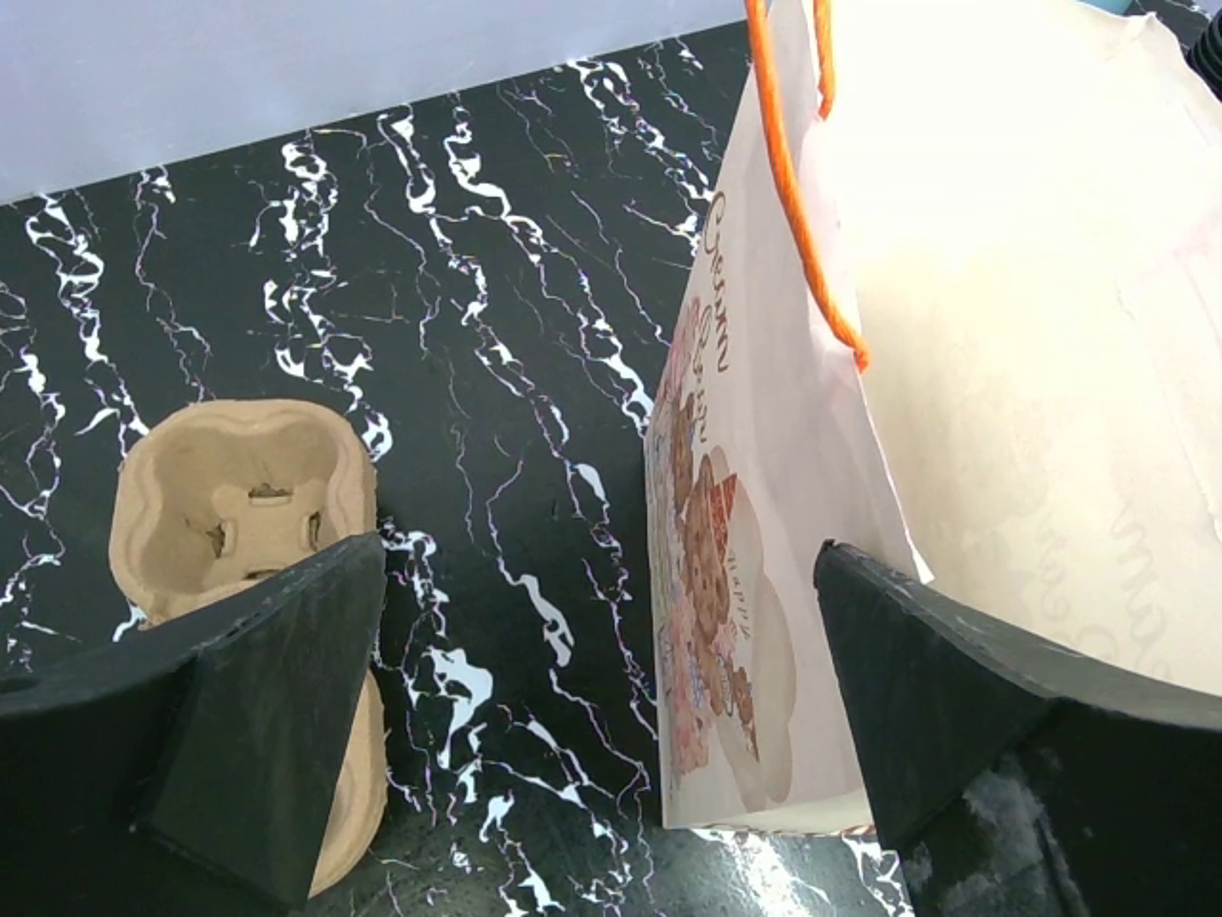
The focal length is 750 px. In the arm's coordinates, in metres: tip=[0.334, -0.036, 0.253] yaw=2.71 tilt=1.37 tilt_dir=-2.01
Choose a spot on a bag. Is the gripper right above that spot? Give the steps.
Bag: pixel (1020, 243)
Where the gripper would land: (572, 746)
Error right in the image ≈ 0.148 m
Error up in the image ≈ 0.142 m
Image right, in the arm's axes = (cos(yaw), sin(yaw)) = (cos(2.71), sin(2.71)) = (-0.908, 0.418)
Image up, in the arm's axes = (-sin(yaw), cos(yaw)) = (-0.418, -0.908)
Move = error right × image right + error up × image up = 0.148 × (-0.908, 0.418) + 0.142 × (-0.418, -0.908) = (-0.194, -0.067) m
New position = tip + move = (0.334, -0.036) + (-0.194, -0.067) = (0.140, -0.103) m
Length of the move = √((-0.194)² + (-0.067)²) = 0.205 m
Lined up (within 0.02 m)? 0.205 ≥ 0.02, so no
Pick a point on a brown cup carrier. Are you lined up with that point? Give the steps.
Brown cup carrier: pixel (235, 488)
Where the gripper would land: (572, 746)
Error right in the image ≈ -0.174 m
Error up in the image ≈ 0.113 m
Image right, in the arm's axes = (cos(yaw), sin(yaw)) = (cos(2.71), sin(2.71)) = (-0.908, 0.418)
Image up, in the arm's axes = (-sin(yaw), cos(yaw)) = (-0.418, -0.908)
Move = error right × image right + error up × image up = -0.174 × (-0.908, 0.418) + 0.113 × (-0.418, -0.908) = (0.111, -0.175) m
New position = tip + move = (0.334, -0.036) + (0.111, -0.175) = (0.445, -0.211) m
Length of the move = √(0.111² + (-0.175)²) = 0.207 m
Lined up (within 0.02 m)? 0.207 ≥ 0.02, so no
